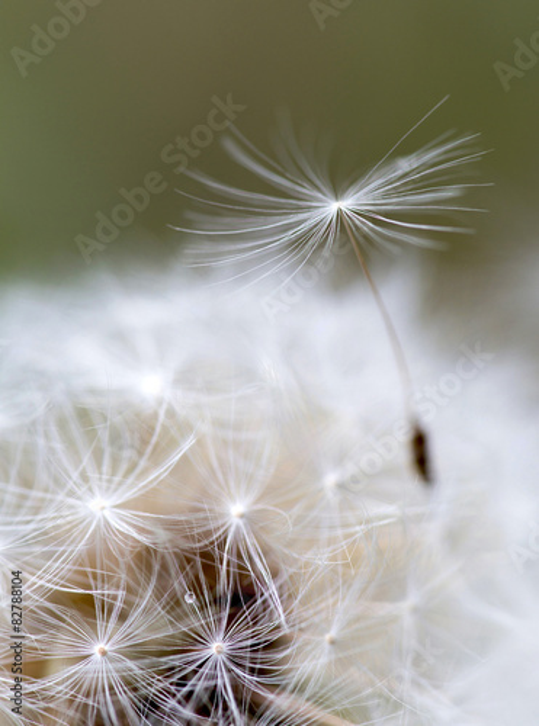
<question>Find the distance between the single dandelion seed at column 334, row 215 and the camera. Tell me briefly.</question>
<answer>Close to 41mm.</answer>
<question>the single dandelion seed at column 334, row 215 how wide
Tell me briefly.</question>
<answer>11mm or so.</answer>
